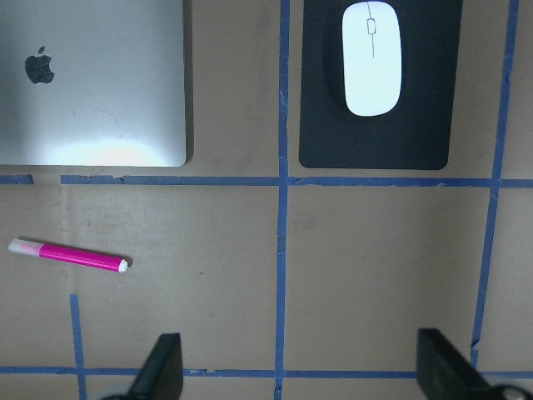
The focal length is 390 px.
How long is a straight line from the fingertips to the mouse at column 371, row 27?

The mouse is 0.332 metres away.

